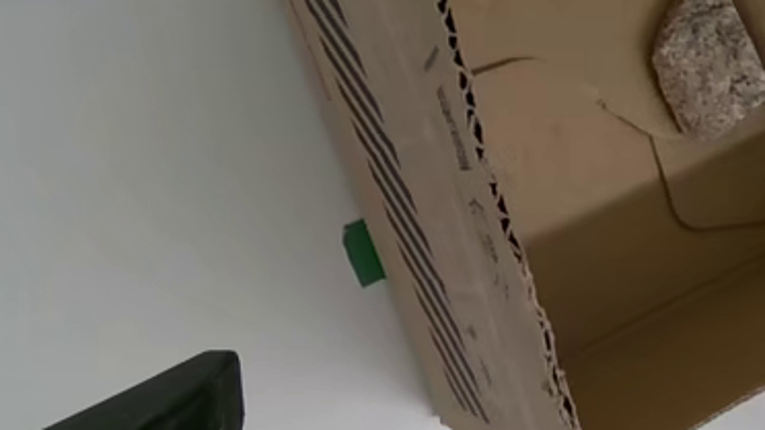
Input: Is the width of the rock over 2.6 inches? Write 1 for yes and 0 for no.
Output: 0
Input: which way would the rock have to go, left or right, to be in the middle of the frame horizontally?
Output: left
